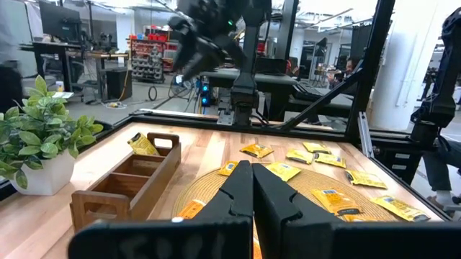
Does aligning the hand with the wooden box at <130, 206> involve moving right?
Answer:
No
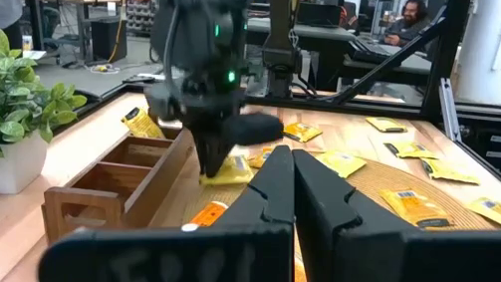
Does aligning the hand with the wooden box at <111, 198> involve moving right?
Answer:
No
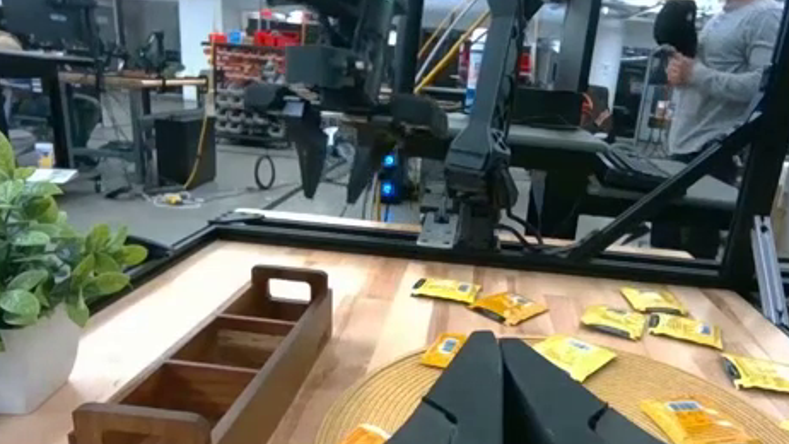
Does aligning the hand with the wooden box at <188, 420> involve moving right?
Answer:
No
